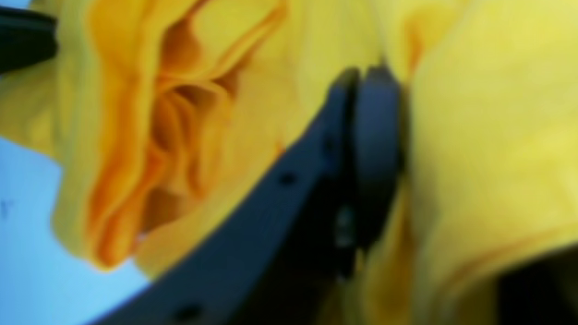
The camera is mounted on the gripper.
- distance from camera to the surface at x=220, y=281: 7 centimetres.
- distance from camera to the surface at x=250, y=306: 6 centimetres.
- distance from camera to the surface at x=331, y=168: 9 centimetres.
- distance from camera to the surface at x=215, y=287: 7 centimetres.
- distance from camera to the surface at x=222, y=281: 7 centimetres.
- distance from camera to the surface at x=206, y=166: 24 centimetres.
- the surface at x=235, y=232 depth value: 7 centimetres.
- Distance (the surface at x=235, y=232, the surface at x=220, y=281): 1 centimetre.
